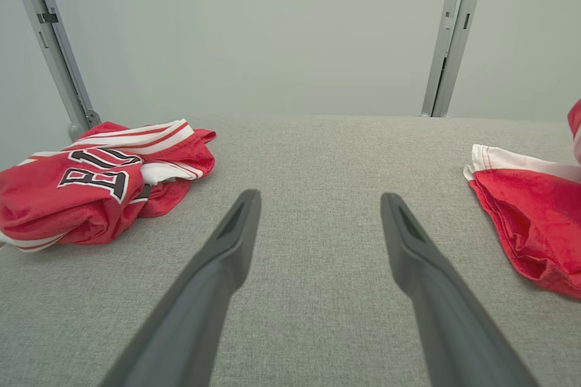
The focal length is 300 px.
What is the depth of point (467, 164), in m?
0.354
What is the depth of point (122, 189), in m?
0.230
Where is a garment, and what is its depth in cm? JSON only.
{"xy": [77, 193], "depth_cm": 22.0}
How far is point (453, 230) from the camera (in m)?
0.265
